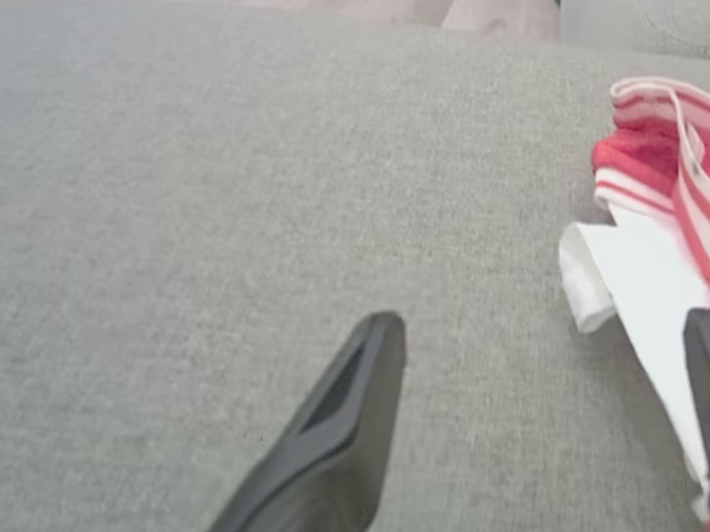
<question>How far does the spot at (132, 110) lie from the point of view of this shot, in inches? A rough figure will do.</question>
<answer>I'd say 13 in.</answer>
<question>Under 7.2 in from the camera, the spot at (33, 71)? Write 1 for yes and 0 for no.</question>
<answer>0</answer>
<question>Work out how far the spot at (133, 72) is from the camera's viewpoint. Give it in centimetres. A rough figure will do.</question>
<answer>It's about 35 cm away.</answer>
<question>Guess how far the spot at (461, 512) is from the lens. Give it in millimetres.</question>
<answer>158 mm or so.</answer>
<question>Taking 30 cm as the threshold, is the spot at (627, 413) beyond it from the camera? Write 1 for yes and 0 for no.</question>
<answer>0</answer>
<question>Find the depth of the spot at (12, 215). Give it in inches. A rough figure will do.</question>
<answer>It's roughly 10 in from the lens.</answer>
